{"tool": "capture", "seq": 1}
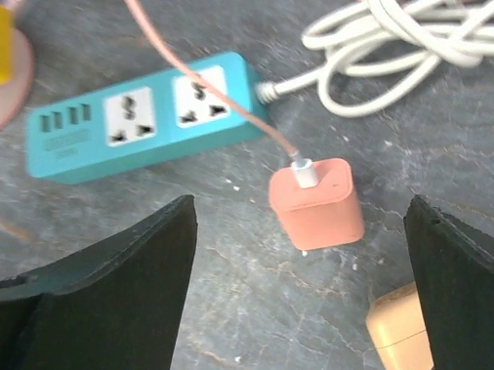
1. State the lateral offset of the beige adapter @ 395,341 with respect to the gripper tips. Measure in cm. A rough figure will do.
Right: 4 centimetres.
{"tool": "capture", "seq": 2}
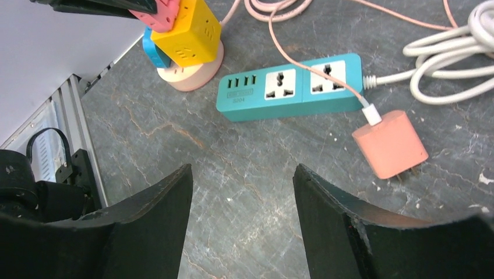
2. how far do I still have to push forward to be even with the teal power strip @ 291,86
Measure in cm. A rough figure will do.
13 centimetres.
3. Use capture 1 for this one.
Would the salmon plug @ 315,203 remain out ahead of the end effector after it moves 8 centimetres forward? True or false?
False.
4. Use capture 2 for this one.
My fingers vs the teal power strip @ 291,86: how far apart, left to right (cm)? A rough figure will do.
Right: 5 centimetres.
